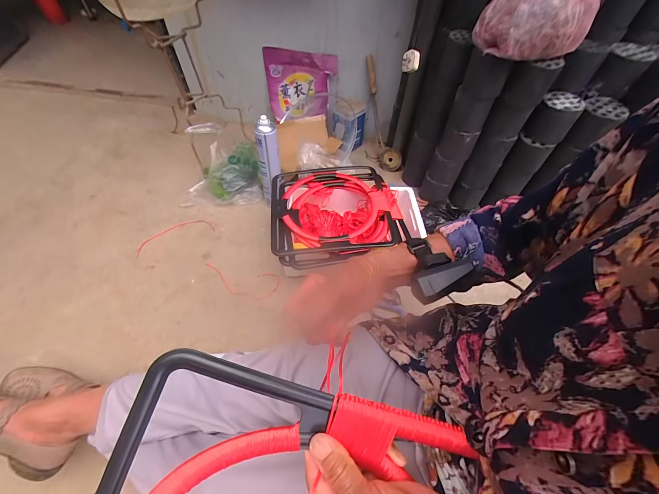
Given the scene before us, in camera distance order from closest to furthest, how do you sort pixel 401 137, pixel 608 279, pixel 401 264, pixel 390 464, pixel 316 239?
pixel 608 279
pixel 390 464
pixel 401 264
pixel 316 239
pixel 401 137

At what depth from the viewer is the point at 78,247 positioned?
0.900 m

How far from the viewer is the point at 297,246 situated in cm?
75.5

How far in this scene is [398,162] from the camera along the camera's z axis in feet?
3.818

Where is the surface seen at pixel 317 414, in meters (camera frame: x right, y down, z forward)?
(-0.010, 0.139, 0.236)

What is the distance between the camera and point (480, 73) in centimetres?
70.2

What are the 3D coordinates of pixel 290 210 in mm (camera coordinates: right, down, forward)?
(-113, -107, 821)

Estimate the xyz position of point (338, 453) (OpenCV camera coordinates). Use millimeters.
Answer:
(7, 160, 220)

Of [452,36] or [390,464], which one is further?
[452,36]

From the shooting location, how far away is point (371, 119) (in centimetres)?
122.0

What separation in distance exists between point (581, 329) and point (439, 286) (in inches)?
5.37

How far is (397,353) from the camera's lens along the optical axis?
358mm

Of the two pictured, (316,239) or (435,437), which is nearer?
(435,437)

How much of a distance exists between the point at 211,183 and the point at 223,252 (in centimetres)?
27.1

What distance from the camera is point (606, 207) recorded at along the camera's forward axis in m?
0.213

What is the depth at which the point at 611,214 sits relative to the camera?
21.0 cm

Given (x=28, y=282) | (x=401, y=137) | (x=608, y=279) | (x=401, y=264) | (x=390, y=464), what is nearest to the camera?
(x=608, y=279)

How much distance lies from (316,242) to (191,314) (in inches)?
15.49

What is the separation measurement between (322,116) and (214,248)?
2.291ft

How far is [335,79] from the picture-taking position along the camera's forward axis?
1137 millimetres

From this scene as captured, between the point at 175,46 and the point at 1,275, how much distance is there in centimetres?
103.4

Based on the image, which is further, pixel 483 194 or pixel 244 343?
pixel 483 194

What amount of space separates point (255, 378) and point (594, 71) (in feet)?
3.561
